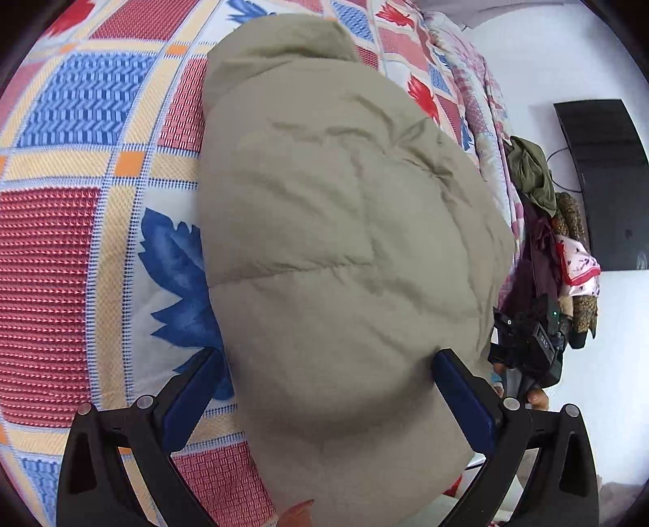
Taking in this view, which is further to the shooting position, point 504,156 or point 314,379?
point 504,156

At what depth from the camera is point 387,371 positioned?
0.11m

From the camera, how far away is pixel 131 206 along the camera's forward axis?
0.11m

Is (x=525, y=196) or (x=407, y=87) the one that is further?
(x=525, y=196)

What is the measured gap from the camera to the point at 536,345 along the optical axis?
0.20m

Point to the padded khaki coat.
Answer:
[345,251]

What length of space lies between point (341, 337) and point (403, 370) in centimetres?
3.7

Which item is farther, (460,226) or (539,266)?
(539,266)

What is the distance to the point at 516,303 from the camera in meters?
0.50

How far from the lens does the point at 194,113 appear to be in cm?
13.7

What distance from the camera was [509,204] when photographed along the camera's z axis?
527 millimetres

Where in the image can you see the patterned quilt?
(73, 251)

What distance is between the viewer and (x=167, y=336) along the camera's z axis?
0.422 ft

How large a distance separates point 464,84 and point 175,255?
89.8 cm

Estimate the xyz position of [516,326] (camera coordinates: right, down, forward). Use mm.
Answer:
(209, 54, 215)

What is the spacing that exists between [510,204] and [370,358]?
0.68m

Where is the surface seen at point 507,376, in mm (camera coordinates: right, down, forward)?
(237, 131, 248)

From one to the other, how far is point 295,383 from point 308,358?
0.54 inches

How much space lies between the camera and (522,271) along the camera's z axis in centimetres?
50.6
